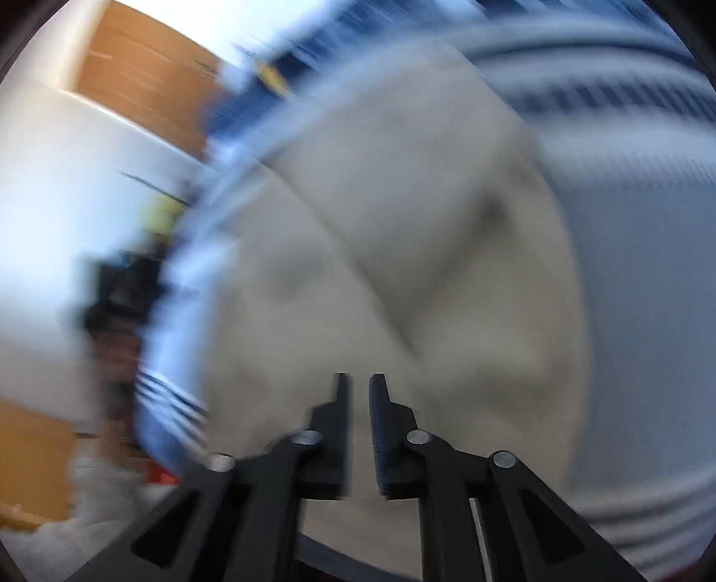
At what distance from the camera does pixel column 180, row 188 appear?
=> 2.018 metres
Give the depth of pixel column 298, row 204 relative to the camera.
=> 0.369 metres
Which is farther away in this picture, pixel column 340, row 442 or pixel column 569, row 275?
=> pixel column 569, row 275
